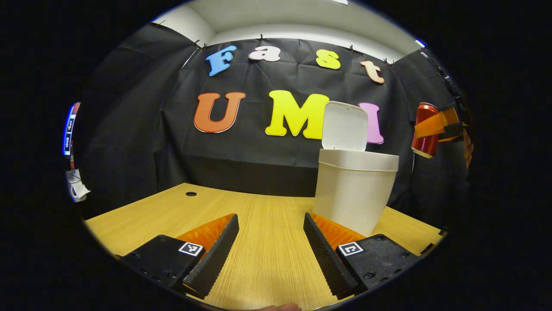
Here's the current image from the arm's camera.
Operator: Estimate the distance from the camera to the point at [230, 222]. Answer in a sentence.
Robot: Relative to the camera, the point at [230, 222] sits at a depth of 12.0 centimetres.
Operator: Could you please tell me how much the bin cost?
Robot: Sorry, the photo can't tell me that.
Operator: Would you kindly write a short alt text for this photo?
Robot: Fisheye view of a robot gripper facing an open white bin on a wooden table, with colourful letters behind.
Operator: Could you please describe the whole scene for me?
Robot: A fisheye view shows a wooden table with a white bin standing on it, its lid open, and two black and orange gripper fingers in the foreground. Behind it, colourful letters spelling "Fast UMI" are fixed to a black cloth backdrop. A red can held by something orange is visible towards the right edge.
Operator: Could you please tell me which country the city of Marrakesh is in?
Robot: Morocco
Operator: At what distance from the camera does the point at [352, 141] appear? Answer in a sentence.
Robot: The distance between the lens and the point at [352, 141] is 40.5 centimetres.
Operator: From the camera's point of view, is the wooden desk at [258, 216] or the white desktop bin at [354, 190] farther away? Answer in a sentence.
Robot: Seen from the camera, of the white desktop bin at [354, 190] and the wooden desk at [258, 216] the further one is the wooden desk.
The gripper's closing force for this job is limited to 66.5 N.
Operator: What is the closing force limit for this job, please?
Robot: 66.5 N
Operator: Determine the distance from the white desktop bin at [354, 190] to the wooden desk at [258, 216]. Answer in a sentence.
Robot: Measured point to point, the white desktop bin at [354, 190] and the wooden desk at [258, 216] are 31.0 centimetres apart.
